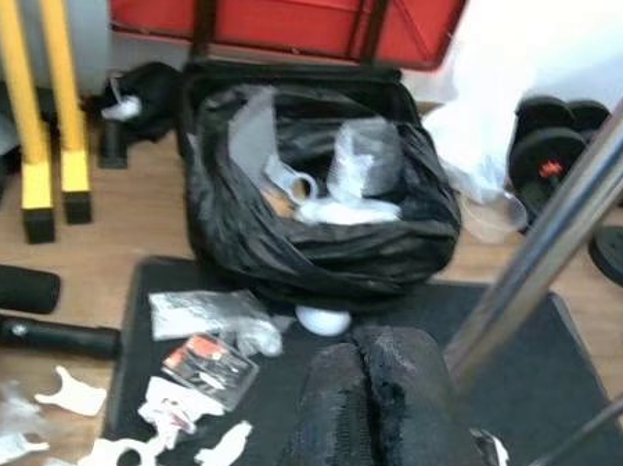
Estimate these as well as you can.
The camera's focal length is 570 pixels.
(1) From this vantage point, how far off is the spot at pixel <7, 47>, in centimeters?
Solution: Roughly 94.9 centimeters.
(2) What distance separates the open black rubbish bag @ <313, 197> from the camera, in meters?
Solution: 1.074 meters.
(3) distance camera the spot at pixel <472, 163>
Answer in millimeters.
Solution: Around 1345 millimeters.
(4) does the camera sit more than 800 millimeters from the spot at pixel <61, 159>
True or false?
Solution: True
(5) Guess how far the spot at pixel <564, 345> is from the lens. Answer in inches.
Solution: 43.2 inches, roughly.
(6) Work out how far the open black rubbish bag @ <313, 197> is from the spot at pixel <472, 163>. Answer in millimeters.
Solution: About 480 millimeters.
